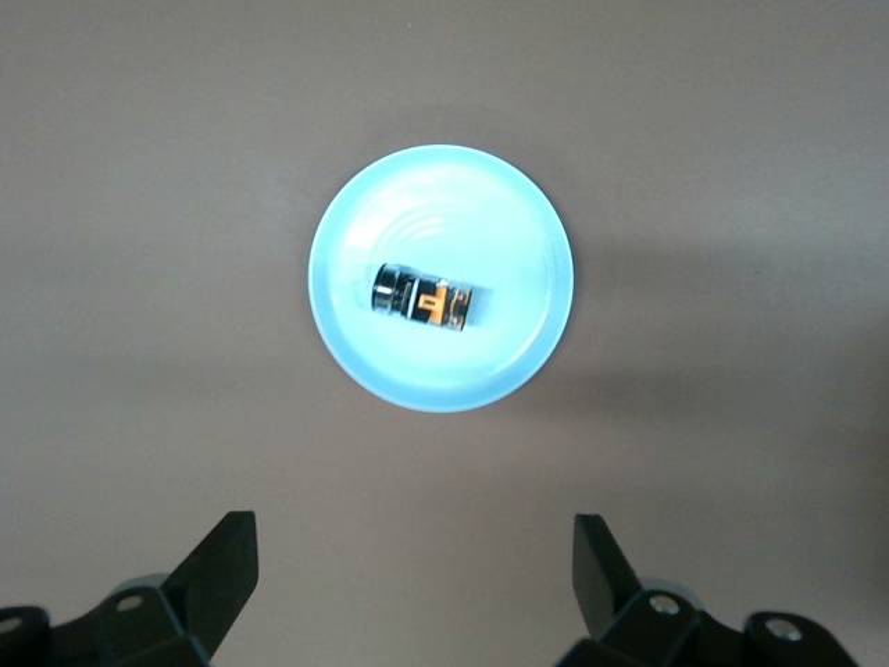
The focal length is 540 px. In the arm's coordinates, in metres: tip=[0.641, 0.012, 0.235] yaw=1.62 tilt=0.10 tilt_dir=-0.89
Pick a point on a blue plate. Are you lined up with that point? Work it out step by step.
Blue plate: at (449, 211)
Where the gripper would land: (459, 377)
Gap right in the picture ≈ -0.005 m
Gap up in the picture ≈ 0.118 m
Picture right, in the arm's axes = (cos(yaw), sin(yaw)) = (cos(1.62), sin(1.62)) = (-0.049, 0.999)
Picture up, in the arm's axes = (-sin(yaw), cos(yaw)) = (-0.999, -0.049)
Move = gap right × picture right + gap up × picture up = -0.005 × (-0.049, 0.999) + 0.118 × (-0.999, -0.049) = (-0.118, -0.011) m
Goal = tip + move = (0.641, 0.012) + (-0.118, -0.011) = (0.523, 0.001) m
Length of the move = √((-0.118)² + (-0.011)²) = 0.119 m
Lined up (within 0.02 m)? 0.119 ≥ 0.02, so no
